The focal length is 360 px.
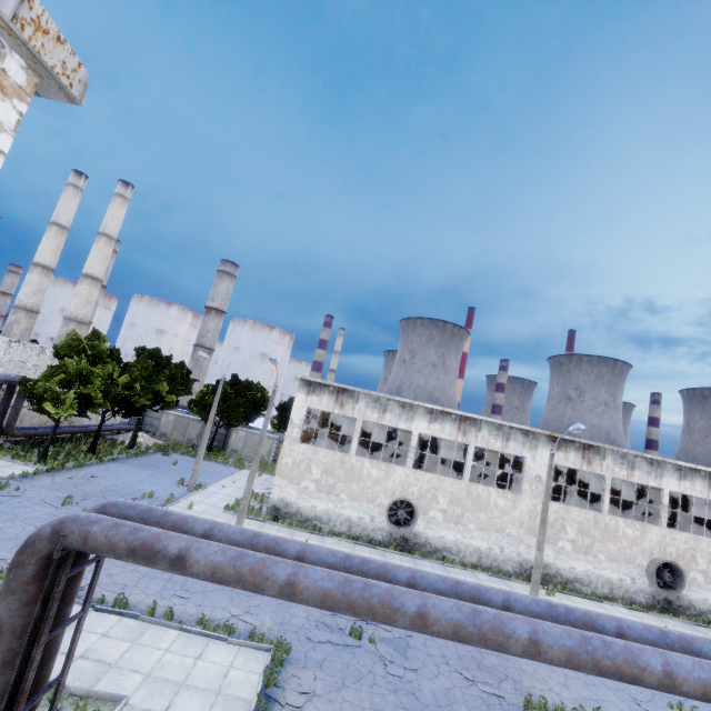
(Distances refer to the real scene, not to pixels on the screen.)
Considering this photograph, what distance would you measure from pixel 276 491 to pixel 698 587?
96.1ft

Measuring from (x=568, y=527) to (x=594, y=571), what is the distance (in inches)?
126

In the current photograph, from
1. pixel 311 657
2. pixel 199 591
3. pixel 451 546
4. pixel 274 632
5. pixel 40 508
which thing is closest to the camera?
pixel 311 657

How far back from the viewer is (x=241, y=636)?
39.9 feet

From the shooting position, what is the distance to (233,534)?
23.0 ft

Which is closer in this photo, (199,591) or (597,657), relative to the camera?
(597,657)

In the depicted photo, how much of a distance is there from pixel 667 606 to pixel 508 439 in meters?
14.7

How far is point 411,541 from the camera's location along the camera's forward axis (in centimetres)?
2417

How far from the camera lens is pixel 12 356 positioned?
27.8 m

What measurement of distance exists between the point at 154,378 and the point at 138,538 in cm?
3176

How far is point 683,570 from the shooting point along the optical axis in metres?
23.5

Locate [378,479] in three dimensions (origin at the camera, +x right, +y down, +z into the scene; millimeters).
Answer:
(1590, 8646, 24812)

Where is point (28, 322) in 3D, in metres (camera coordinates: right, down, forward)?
(-43.69, -4.38, 47.47)

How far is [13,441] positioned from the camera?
28891 mm

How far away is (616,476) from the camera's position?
2509cm

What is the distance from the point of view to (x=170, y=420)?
4406cm

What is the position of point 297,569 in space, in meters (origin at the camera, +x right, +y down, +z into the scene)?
(-0.99, 3.64, 6.04)

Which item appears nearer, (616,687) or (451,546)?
(616,687)

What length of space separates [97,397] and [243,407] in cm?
1699

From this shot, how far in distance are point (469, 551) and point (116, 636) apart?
67.6ft

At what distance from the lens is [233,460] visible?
1641 inches

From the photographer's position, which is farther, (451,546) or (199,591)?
(451,546)

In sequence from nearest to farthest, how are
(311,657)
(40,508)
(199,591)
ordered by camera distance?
1. (311,657)
2. (199,591)
3. (40,508)
